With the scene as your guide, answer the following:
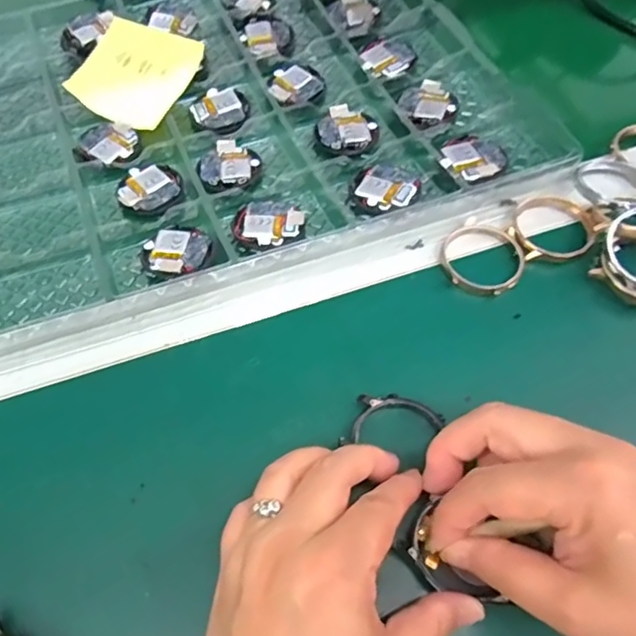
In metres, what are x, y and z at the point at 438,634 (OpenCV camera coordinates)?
(0.046, 0.122, 0.214)

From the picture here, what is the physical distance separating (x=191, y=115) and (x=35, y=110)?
115 millimetres

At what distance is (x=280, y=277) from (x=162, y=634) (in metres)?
0.190

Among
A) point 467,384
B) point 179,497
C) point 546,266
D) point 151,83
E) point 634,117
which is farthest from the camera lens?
point 634,117

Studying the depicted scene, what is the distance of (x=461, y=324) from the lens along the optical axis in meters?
0.318

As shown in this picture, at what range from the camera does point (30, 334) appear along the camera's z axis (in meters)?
0.288

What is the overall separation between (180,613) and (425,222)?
252 mm

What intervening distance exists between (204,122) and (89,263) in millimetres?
137

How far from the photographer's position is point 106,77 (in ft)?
1.301

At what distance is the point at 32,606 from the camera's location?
227 millimetres

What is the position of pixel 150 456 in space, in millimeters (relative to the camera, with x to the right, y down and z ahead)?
(-82, 68, 264)

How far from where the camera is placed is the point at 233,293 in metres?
0.313

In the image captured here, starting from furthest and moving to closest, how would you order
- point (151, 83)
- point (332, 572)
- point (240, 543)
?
point (151, 83) → point (240, 543) → point (332, 572)

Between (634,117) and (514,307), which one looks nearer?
(514,307)

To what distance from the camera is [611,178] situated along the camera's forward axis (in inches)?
15.00

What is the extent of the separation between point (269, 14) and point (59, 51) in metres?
0.166

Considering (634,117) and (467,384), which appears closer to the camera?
(467,384)

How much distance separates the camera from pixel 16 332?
288 mm

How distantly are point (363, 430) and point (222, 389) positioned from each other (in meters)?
0.075

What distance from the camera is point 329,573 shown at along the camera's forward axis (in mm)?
187

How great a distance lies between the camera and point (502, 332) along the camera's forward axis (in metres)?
0.318

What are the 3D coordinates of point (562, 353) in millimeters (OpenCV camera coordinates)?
(128, 20, 315)

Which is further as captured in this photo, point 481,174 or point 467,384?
point 481,174
